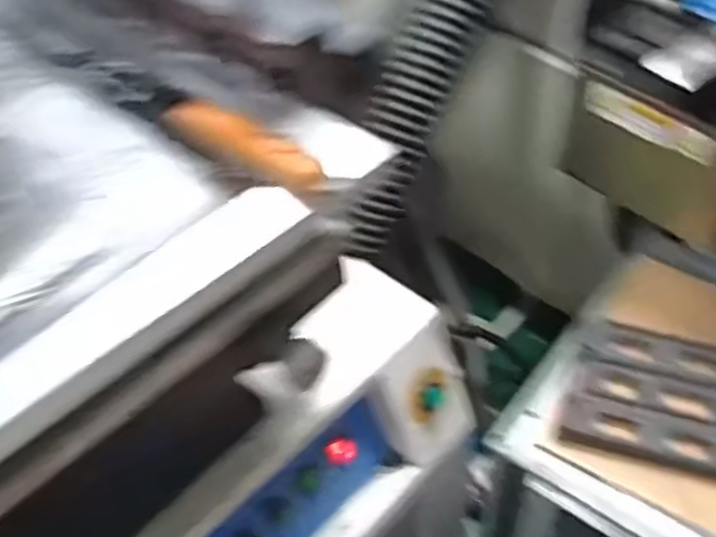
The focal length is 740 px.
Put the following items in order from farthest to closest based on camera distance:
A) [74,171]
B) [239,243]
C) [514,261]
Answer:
[514,261] → [74,171] → [239,243]

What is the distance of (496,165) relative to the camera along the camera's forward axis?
4.226 ft

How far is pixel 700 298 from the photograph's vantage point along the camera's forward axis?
0.87 metres

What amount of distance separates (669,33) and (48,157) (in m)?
0.64

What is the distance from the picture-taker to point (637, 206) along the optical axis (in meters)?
0.95

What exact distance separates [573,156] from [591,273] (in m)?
0.38

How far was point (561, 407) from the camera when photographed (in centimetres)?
76.2

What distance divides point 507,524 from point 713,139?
0.53 metres

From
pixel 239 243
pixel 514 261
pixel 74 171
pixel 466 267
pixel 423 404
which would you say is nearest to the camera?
pixel 239 243

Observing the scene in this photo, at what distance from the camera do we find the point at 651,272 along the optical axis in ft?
2.97

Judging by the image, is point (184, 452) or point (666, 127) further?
point (666, 127)

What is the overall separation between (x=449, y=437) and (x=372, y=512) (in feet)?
0.36

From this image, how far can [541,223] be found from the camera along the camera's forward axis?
1305 mm

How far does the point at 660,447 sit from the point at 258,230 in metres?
0.54

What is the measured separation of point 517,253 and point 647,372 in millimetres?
627

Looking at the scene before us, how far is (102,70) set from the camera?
1.761 ft

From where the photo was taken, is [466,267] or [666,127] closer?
[666,127]

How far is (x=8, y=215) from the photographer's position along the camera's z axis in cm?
46.9

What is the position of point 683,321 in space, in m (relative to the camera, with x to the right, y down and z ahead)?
(0.406, 0.065, 0.874)

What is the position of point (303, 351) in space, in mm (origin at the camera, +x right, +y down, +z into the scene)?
(-34, 56, 495)

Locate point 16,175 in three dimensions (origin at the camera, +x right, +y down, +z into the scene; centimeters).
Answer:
(-20.0, -5.3, 48.8)

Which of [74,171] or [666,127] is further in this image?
[666,127]

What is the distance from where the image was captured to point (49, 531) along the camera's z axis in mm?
564
